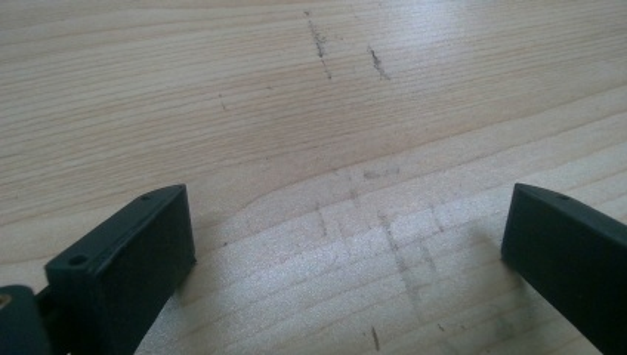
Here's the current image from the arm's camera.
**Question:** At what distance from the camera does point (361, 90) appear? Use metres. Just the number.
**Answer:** 0.125

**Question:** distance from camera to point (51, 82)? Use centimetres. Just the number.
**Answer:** 12.8

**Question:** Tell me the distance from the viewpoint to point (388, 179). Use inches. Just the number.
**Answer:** 4.2

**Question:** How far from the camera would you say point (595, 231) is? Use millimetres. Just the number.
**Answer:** 62

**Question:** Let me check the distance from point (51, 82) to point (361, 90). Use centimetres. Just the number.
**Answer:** 12.4

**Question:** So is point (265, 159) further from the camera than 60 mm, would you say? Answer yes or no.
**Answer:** Yes

